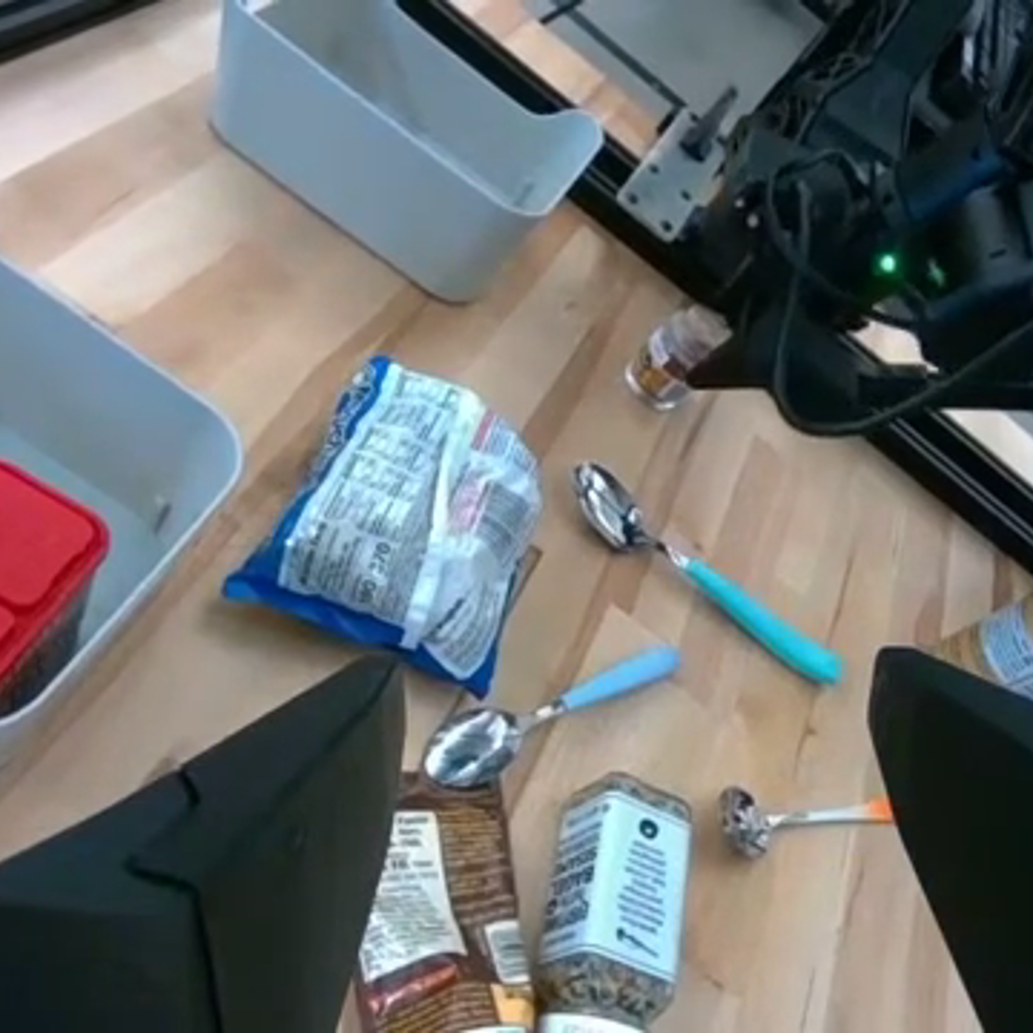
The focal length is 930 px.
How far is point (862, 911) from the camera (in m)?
0.468
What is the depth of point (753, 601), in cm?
54.3
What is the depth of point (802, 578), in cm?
57.7
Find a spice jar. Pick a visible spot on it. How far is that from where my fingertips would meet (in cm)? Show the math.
Where the fingertips would meet: at (642, 688), depth ≈ 11.0 cm
Spice jar: at (621, 856), depth ≈ 36.5 cm
Forward = object depth - fingertip depth = 36.5 - 11.0 = 25.5 cm
Right of the fingertips ≈ 1.5 cm
Down from the fingertips ≈ 11.1 cm
Distance = √(forward² + right² + down²) = √(25.5² + 1.5² + 11.1²) = 27.9 cm
